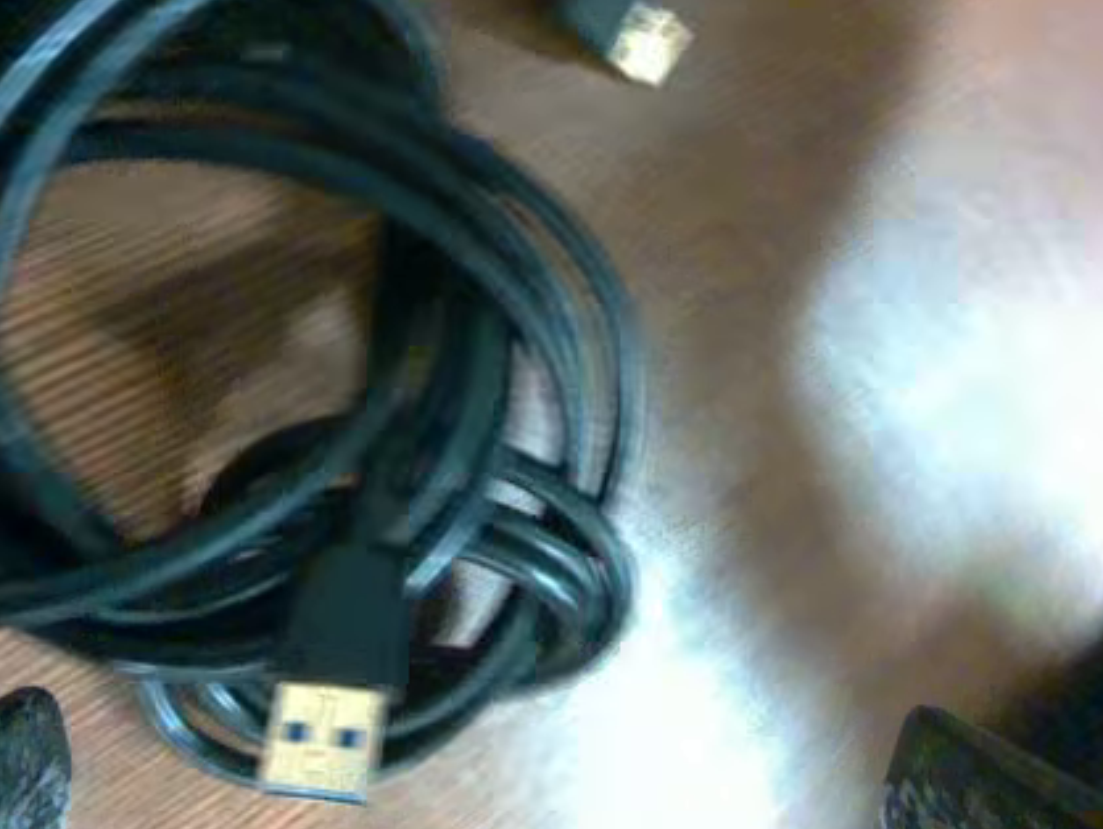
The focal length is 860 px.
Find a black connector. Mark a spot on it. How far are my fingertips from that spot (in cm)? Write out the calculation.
Where the fingertips would meet: pixel (486, 746), depth ≈ 9.5 cm
Black connector: pixel (344, 656), depth ≈ 10.1 cm
Ahead = object depth − fingertip depth = 10.1 − 9.5 = 0.6 cm
Right of the fingertips ≈ -1.7 cm
Down from the fingertips ≈ -0.8 cm
Total distance = √(ahead² + right² + down²) = √(0.6² + (-1.7)² + (-0.8)²) = 2.0 cm
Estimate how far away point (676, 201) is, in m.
0.180
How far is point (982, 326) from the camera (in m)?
0.236
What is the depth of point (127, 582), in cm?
9.3
